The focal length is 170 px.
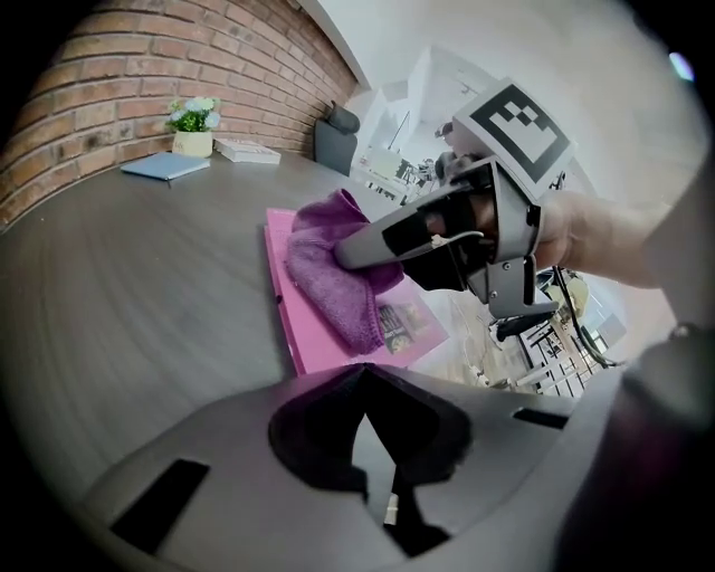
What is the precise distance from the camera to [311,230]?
0.14 metres

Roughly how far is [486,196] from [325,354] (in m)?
0.14

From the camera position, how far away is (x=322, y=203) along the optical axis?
13.7 centimetres

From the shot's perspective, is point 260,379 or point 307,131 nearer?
point 260,379

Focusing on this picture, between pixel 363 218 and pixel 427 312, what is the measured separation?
0.13 meters

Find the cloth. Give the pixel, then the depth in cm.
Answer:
(330, 275), 13.6 cm

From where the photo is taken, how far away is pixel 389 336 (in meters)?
0.14

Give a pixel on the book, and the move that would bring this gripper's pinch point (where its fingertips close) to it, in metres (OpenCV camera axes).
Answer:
[325, 342], offset (-0.032, -0.010, 0.003)

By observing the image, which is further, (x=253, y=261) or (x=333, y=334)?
(x=253, y=261)

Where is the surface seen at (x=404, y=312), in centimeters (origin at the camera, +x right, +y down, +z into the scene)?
(4.8, 3.3, 17.4)

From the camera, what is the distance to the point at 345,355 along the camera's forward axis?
4.40 inches

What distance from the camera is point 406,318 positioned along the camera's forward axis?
0.17 meters

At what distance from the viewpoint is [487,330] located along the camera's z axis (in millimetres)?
2118

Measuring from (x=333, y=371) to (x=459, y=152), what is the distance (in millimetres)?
172

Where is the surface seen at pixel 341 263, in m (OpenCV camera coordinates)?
(-0.015, -0.015, 0.136)

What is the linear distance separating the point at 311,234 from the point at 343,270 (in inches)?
1.72

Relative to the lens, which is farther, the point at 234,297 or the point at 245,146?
the point at 245,146

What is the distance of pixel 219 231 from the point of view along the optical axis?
0.18 metres

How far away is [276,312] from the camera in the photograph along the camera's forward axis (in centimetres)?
14.6
